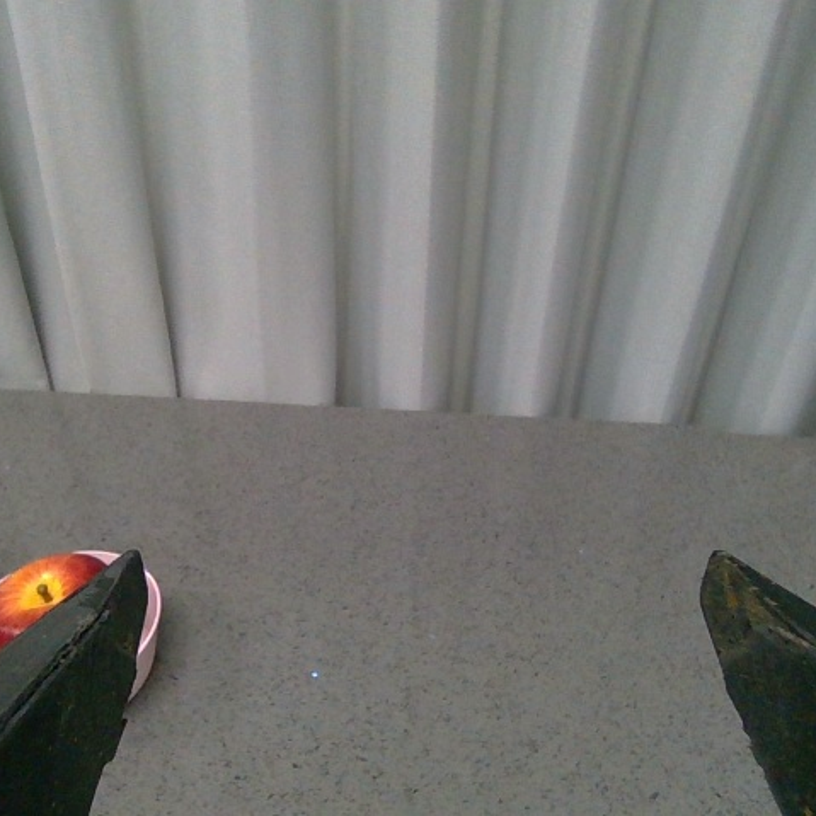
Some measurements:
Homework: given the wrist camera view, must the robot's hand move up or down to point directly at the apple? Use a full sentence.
To be aimed dead at the apple, I should move in my camera view down.

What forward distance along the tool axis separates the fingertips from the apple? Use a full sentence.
Projected onto the approach axis, the distance from the fingertips to the apple comes to 22.0cm.

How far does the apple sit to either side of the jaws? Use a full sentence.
For the fingers to line up with the apple, the hand should shift 19.2cm to the left.

